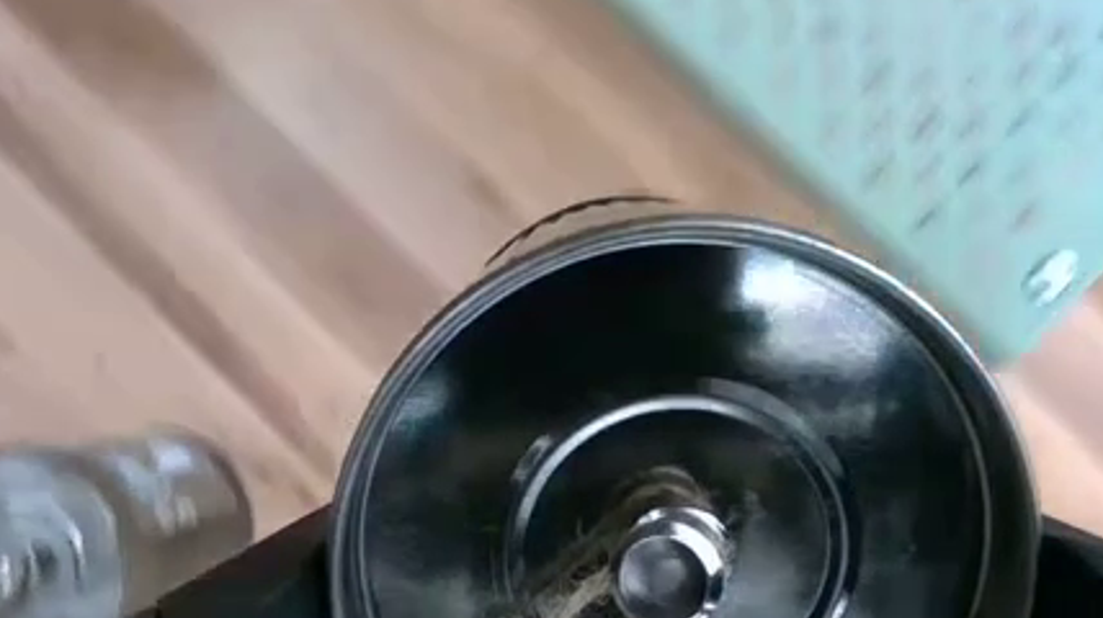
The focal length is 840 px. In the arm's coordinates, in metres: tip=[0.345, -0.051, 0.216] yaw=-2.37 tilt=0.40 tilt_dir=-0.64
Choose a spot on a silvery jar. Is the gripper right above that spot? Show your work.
Silvery jar: at (679, 526)
Where the gripper would land: (683, 526)
Error right in the image ≈ -0.001 m
Error up in the image ≈ 0.004 m
Image right, in the arm's axes = (cos(yaw), sin(yaw)) = (cos(-2.37), sin(-2.37)) = (-0.717, -0.697)
Image up, in the arm's axes = (-sin(yaw), cos(yaw)) = (0.697, -0.717)
Move = error right × image right + error up × image up = -0.001 × (-0.717, -0.697) + 0.004 × (0.697, -0.717) = (0.004, -0.002) m
Goal = tip + move = (0.345, -0.051) + (0.004, -0.002) = (0.349, -0.053) m
Distance to move = √(0.004² + (-0.002)²) = 0.004 m
Lined up (within 0.02 m)? 0.004 < 0.02, so yes
